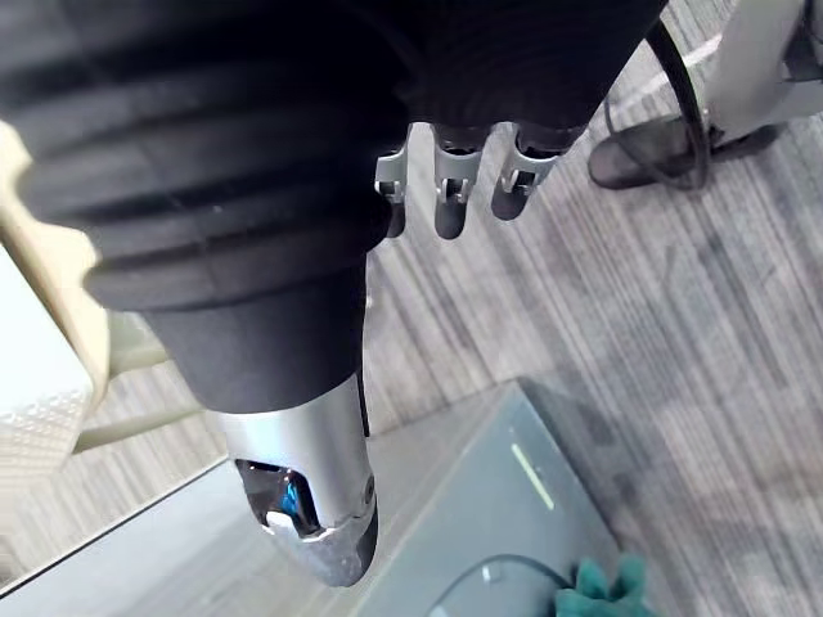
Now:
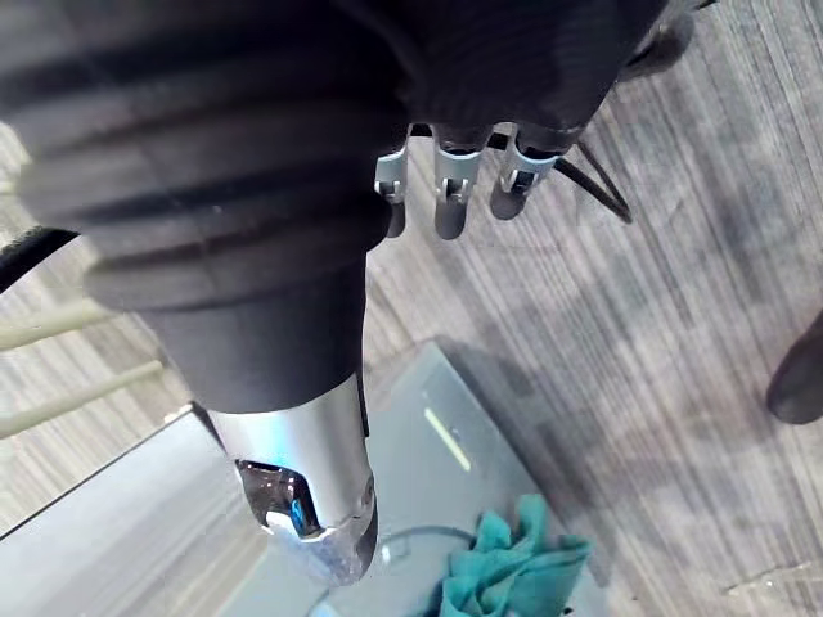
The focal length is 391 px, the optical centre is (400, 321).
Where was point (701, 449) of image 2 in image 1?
[794, 515]
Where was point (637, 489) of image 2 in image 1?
[721, 552]
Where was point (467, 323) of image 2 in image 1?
[550, 368]
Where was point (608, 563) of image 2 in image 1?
out of view
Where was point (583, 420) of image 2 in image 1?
[666, 475]
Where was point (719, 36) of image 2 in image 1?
[807, 122]
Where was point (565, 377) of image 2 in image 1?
[649, 428]
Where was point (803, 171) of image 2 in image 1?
out of view
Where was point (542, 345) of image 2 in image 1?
[626, 394]
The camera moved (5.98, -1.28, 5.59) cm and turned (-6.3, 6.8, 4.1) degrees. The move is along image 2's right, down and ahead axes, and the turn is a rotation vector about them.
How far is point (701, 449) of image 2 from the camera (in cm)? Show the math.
Match in image 1: (794, 515)
Lens distortion: too large to triangulate
Estimated depth ≈ 51.2 cm
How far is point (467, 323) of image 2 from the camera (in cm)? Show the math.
Match in image 1: (550, 368)
Lens distortion: small
Without the rotation = (550, 368) rotated by (6.3, -6.8, -4.1) degrees = (499, 315)
Disparity in x = 499 - 467 = 32 px
Pixels from centre = 499 - 400 = 99 px
Depth = (focal length × move right - pixels from centre × move ahead) / disparity = (391 × 5.98 - 99 × 5.59) / 32 = (2338.18 - 553.41) / 32 = 1784.77 / 32 = 55.8 cm
